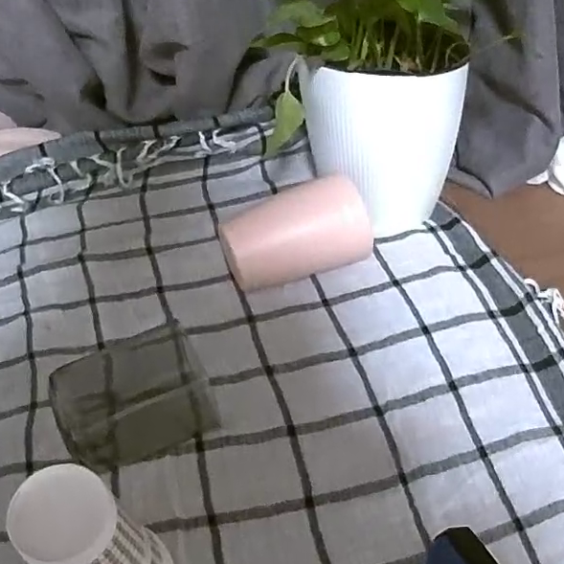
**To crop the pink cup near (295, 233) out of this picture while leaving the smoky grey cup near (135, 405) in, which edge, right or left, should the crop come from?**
right

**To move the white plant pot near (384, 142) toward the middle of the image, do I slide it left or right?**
left

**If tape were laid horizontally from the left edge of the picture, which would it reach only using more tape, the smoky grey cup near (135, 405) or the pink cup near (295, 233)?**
the pink cup

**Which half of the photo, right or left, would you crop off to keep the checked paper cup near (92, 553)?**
right

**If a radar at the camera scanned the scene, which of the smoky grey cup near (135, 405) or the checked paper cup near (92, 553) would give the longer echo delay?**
the smoky grey cup

